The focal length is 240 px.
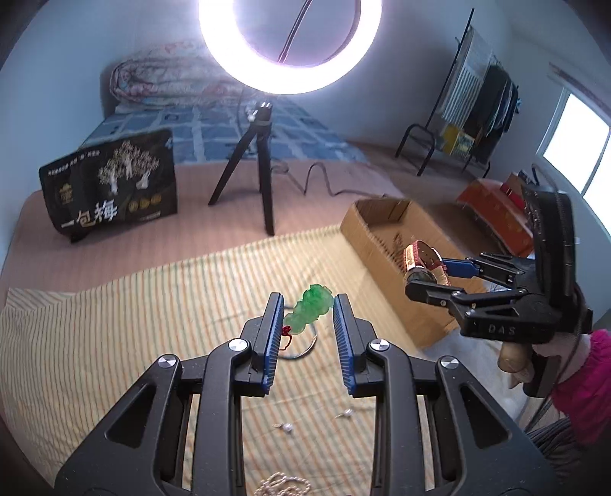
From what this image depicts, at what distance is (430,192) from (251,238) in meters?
1.613

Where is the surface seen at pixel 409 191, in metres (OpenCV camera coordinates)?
(0.694, -0.331, 1.452)

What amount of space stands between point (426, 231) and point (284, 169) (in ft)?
1.130

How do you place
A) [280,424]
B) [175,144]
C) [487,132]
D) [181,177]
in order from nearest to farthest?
[280,424]
[181,177]
[175,144]
[487,132]

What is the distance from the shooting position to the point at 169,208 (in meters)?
0.336

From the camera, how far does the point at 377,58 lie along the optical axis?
137.7 centimetres

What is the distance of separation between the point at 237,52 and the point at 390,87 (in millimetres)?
1976

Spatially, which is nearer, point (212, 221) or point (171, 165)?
point (171, 165)

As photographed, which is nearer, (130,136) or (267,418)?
(267,418)

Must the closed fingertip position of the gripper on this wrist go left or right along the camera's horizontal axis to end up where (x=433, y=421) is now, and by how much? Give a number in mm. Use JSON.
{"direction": "right", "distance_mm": 42}

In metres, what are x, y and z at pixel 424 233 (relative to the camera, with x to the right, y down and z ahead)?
(0.238, -0.016, 0.432)

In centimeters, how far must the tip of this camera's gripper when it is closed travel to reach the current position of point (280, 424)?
16.1

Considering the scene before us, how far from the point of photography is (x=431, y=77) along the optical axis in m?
1.600

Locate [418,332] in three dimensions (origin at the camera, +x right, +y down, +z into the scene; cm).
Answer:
(15.3, 12.4, 27.7)

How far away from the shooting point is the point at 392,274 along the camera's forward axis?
306mm

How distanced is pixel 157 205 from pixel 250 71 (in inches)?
9.41

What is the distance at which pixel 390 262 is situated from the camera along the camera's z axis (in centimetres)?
30.2

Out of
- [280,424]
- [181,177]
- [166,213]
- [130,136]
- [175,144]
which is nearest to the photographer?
[280,424]

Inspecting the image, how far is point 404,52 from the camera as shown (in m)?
1.361

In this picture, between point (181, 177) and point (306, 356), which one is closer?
point (306, 356)

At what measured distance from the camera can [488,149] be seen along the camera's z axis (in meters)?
1.818

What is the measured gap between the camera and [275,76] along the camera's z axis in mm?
240

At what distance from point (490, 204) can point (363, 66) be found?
139.5 centimetres

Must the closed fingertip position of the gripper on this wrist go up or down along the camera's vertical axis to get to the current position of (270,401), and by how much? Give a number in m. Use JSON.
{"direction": "down", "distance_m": 0.130}

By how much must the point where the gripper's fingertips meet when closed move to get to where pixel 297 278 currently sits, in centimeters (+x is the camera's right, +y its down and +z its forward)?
(-1.2, 1.7, 19.3)

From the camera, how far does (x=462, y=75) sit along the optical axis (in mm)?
1243

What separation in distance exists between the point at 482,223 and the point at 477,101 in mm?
1236
